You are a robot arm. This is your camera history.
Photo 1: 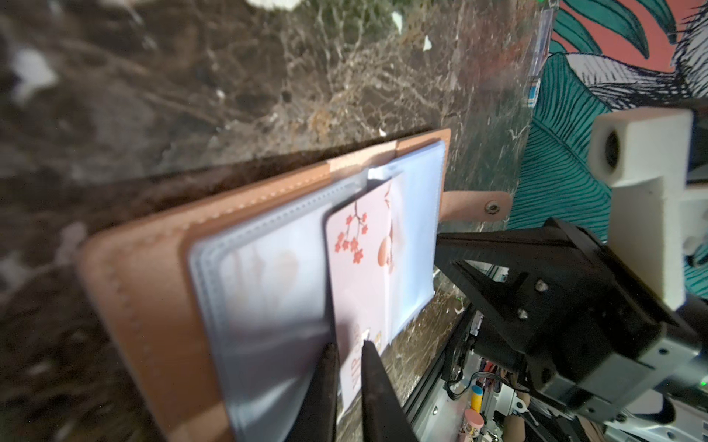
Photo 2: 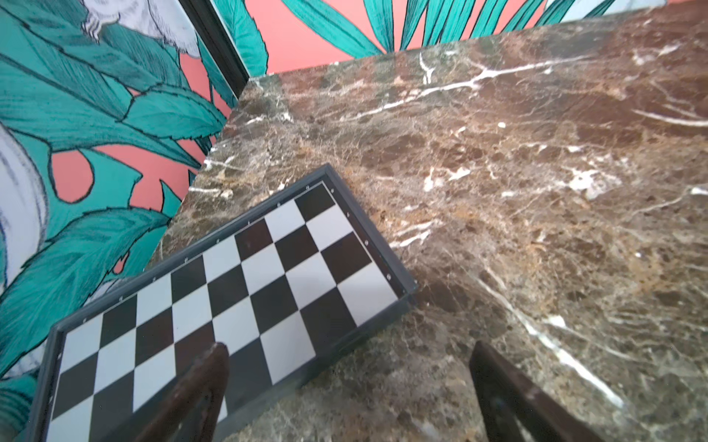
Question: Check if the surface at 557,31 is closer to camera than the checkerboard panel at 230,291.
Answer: No

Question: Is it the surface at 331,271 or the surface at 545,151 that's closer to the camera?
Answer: The surface at 331,271

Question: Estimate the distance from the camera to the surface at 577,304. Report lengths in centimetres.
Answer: 16 cm

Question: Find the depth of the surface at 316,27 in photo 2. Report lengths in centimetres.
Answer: 39 cm

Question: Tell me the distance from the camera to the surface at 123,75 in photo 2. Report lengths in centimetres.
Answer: 29 cm

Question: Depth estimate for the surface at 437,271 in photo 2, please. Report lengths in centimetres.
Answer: 19 cm

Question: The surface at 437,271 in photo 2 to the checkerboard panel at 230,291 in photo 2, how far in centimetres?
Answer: 15 cm

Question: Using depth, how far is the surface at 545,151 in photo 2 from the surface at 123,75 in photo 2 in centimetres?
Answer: 45 cm

